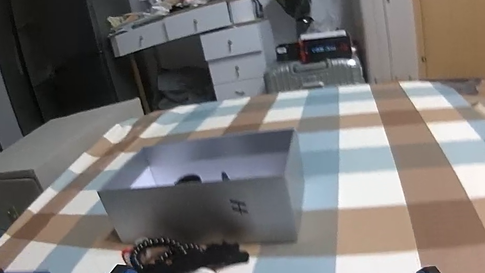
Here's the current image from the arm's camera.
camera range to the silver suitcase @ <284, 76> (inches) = 58
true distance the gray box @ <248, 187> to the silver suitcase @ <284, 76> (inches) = 52
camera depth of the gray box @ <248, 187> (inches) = 10
